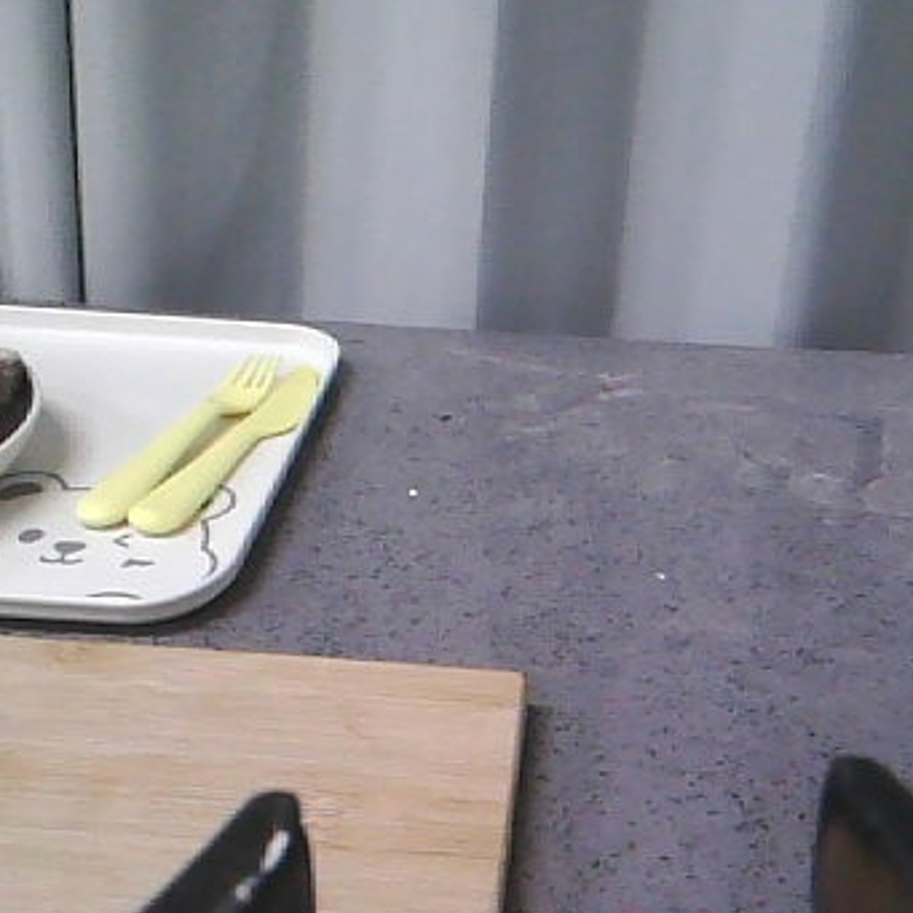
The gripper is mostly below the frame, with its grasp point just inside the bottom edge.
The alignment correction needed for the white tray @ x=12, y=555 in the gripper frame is 209 mm to the left and 120 mm down.
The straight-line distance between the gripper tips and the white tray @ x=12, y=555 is 437 mm.
